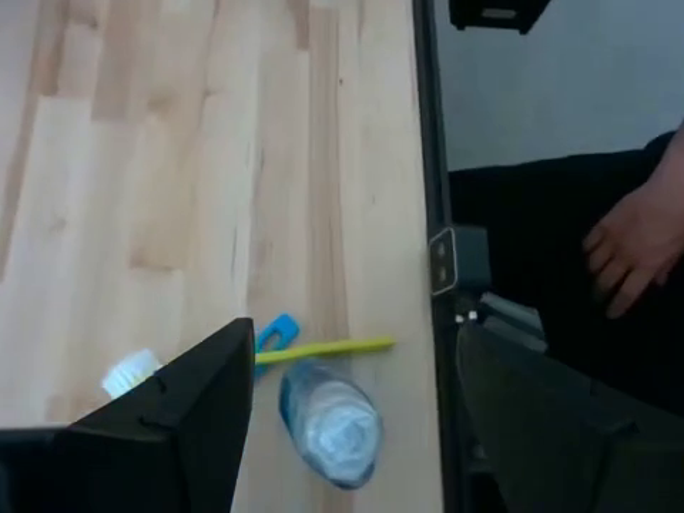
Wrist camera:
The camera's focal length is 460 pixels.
Along the tool axis, the teal brush seen at (277, 331) sits beyond the tool tip by 239 mm.
The side-to-side move that centers the gripper on the teal brush seen at (277, 331) is 47 mm to the left.
In the left-right direction, the yellow-green brush seen at (319, 346) is displaced from the claw by 11 mm to the left.
Only counting the approach direction, the yellow-green brush seen at (319, 346) is forward of the fingertip plane by 225 mm.
The gripper's vertical error to the yellow-green brush seen at (319, 346), expressed in its own frame, is 136 mm down.
